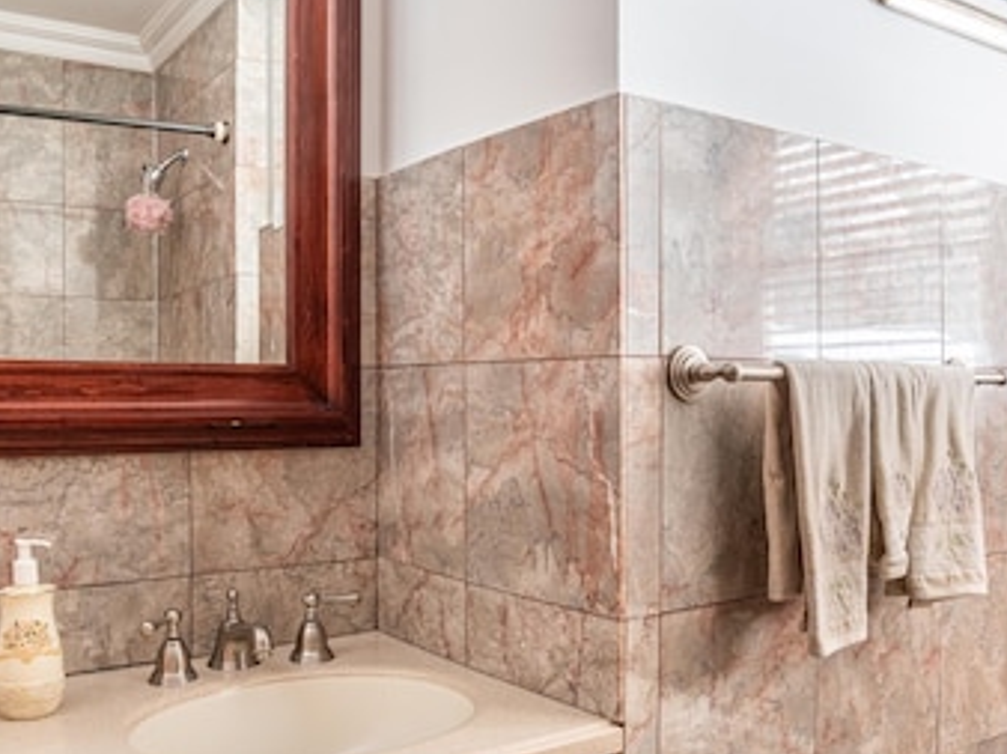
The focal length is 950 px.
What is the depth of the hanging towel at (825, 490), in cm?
124.9
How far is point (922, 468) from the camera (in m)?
1.37
